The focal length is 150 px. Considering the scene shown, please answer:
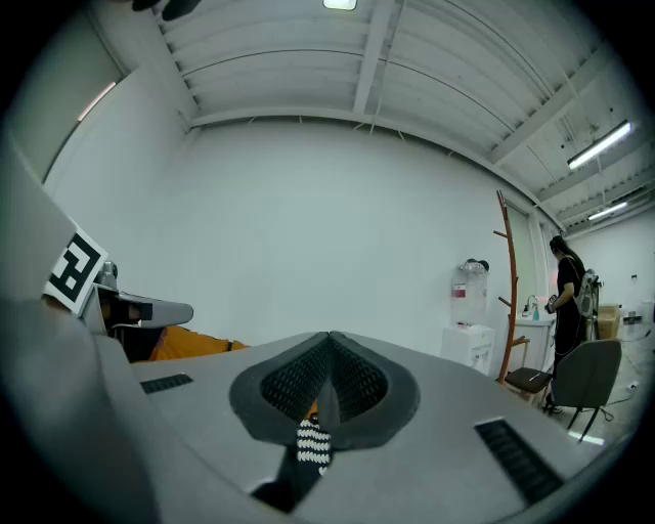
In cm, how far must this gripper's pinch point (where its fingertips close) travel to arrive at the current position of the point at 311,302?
94.7

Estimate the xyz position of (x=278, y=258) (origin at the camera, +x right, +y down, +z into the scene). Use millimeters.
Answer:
(-347, -6, 1061)

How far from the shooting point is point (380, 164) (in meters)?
1.29

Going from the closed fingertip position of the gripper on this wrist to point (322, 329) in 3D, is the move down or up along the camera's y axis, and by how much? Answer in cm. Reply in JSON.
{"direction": "down", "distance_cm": 41.5}

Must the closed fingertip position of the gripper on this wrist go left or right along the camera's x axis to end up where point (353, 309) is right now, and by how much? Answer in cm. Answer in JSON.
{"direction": "right", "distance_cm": 18.0}

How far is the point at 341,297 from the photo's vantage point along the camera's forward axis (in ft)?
3.40

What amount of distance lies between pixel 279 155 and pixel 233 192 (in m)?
0.55

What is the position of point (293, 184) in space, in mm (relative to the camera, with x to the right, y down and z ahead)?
(-287, -612, 1185)

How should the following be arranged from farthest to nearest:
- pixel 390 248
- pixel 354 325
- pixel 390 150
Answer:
pixel 390 150 → pixel 390 248 → pixel 354 325

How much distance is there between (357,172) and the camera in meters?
1.25

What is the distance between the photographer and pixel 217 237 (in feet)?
3.49

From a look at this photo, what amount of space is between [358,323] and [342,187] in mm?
1053

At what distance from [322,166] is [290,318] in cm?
125.8

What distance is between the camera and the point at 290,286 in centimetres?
102.9

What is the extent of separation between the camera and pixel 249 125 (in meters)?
1.33

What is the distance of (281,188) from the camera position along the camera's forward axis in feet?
3.85

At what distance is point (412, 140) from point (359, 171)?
94.1 cm

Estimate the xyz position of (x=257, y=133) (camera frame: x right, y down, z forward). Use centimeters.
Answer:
(-75.7, -134.5, 130.5)

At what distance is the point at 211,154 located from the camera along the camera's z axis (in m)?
1.23

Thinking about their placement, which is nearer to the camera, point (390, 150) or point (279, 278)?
point (279, 278)

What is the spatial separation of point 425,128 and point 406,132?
0.23 meters

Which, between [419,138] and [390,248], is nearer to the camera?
[390,248]

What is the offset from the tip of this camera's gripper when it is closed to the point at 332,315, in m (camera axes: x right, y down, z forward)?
(0.033, 0.328, 0.901)

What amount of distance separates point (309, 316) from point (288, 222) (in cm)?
69.2

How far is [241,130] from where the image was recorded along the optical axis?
1313mm

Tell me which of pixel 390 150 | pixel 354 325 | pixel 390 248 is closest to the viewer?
pixel 354 325

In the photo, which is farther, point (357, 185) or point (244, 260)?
point (357, 185)
